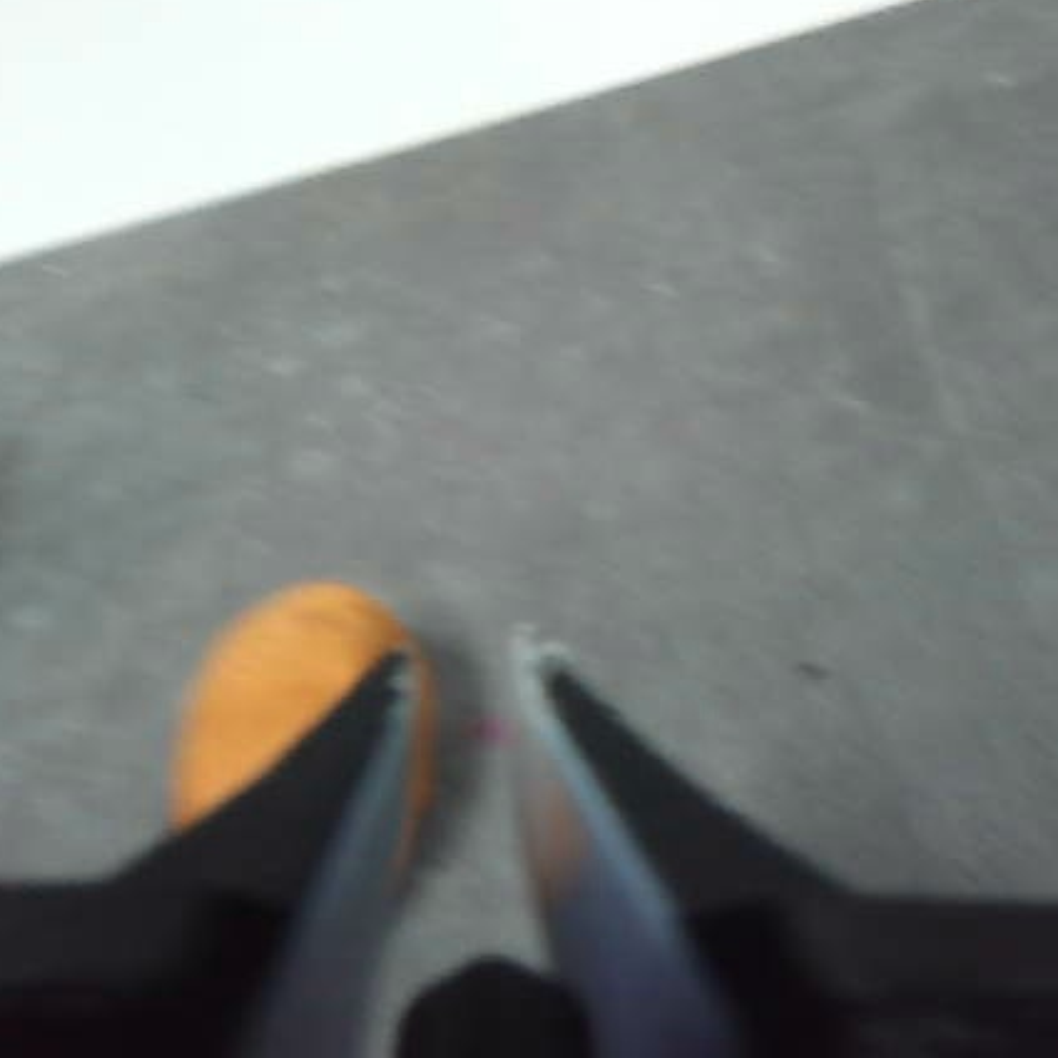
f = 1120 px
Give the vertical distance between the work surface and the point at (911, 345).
around 0.0cm
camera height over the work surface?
around 23.0cm
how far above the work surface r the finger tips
around 13.7cm
